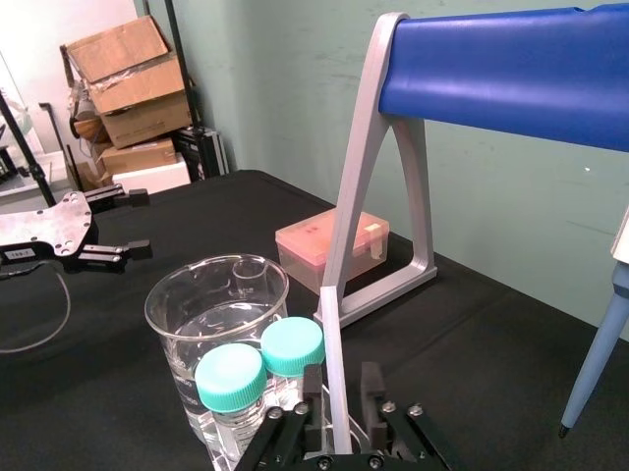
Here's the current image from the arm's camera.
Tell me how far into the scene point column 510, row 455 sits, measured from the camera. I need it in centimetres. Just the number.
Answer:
27
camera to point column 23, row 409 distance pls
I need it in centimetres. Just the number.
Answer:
33
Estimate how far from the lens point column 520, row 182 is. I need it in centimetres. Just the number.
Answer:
65
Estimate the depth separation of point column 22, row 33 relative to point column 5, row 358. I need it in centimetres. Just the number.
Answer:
167
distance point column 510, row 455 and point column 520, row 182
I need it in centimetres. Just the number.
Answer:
51
